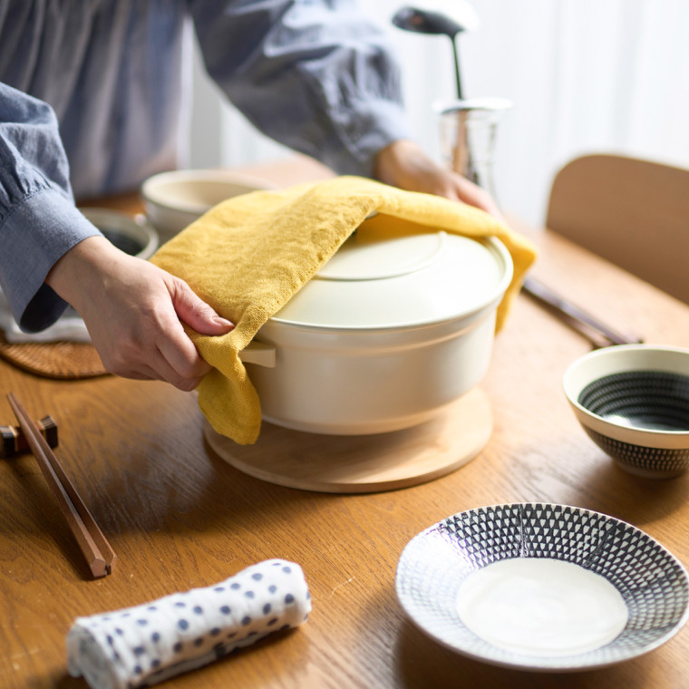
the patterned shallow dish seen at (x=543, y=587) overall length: 8.1 inches.
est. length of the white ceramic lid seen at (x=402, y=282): 7.7 inches.
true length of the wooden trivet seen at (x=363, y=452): 9.0 inches.
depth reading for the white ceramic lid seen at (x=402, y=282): 37.7 inches.
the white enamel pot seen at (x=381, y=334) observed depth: 36.3 inches.
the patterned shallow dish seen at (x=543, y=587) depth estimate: 33.6 inches.
